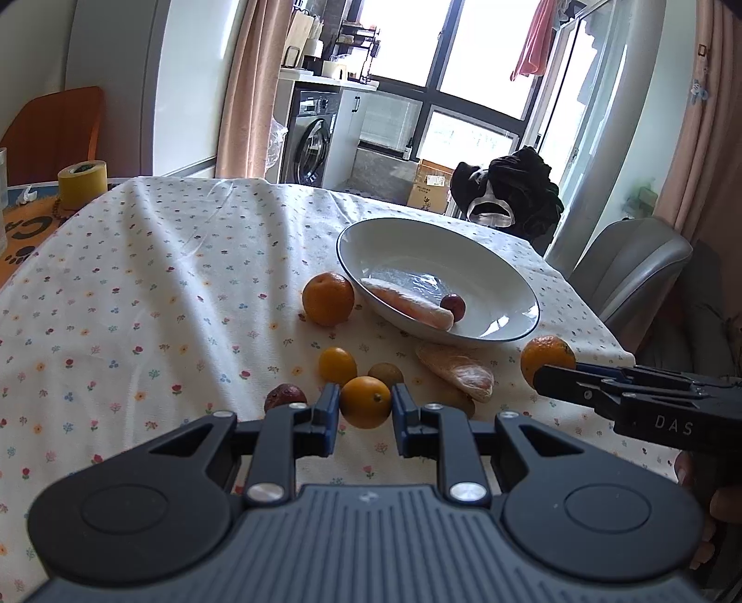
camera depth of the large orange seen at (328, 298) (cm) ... 25.9
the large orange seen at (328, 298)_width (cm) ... 4.0
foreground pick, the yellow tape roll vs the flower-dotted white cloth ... flower-dotted white cloth
